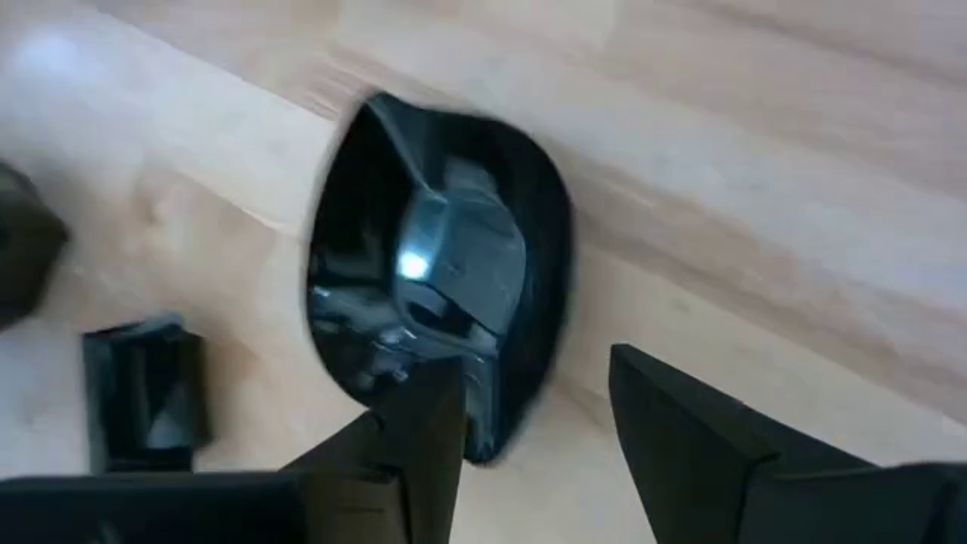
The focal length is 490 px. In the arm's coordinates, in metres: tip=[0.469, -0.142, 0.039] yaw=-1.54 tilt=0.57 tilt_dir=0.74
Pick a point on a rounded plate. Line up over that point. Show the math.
Rounded plate: at (438, 272)
Where the gripper would land: (574, 349)
Offset right in the picture ≈ -0.033 m
Offset up in the picture ≈ 0.023 m
Picture right, in the arm's axes = (cos(yaw), sin(yaw)) = (cos(-1.54), sin(-1.54)) = (0.031, -1.000)
Picture up, in the arm's axes = (-sin(yaw), cos(yaw)) = (1.000, 0.031)
Move = offset right × picture right + offset up × picture up = -0.033 × (0.031, -1.000) + 0.023 × (1.000, 0.031) = (0.022, 0.034) m
Target = tip + move = (0.469, -0.142) + (0.022, 0.034) = (0.491, -0.108) m
Length of the move = √(0.022² + 0.034²) = 0.040 m
Lined up to begin with (within 0.02 m)? 0.040 ≥ 0.02, so no
